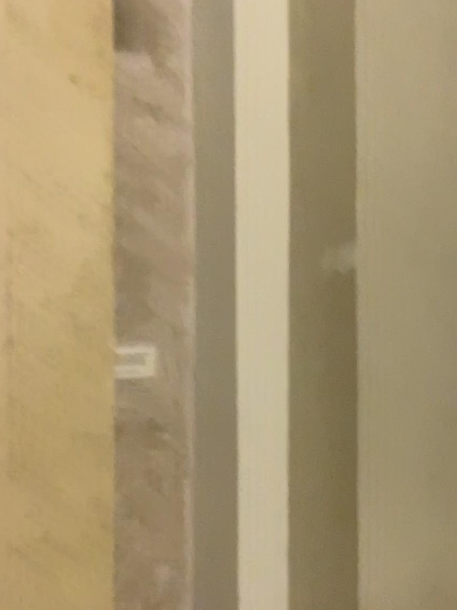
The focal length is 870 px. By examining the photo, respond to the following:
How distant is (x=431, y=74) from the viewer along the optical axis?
2253 millimetres

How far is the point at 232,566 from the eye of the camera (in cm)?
204

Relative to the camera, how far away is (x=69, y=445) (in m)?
1.63

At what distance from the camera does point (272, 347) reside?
83.0 inches

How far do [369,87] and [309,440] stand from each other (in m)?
0.86

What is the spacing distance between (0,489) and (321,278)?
894mm

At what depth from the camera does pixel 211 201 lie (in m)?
2.09

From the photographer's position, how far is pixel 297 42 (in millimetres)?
2141

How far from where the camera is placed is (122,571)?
1.99 metres

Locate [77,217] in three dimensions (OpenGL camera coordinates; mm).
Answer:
(-281, 164, -1661)

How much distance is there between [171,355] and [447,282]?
2.51ft

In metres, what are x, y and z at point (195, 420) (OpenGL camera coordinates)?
(-0.08, -0.28, -2.10)

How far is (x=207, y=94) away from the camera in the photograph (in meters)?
2.11

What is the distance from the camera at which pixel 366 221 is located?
2.04 metres

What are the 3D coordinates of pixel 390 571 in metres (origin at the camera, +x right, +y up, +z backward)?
(0.39, -0.64, -2.08)
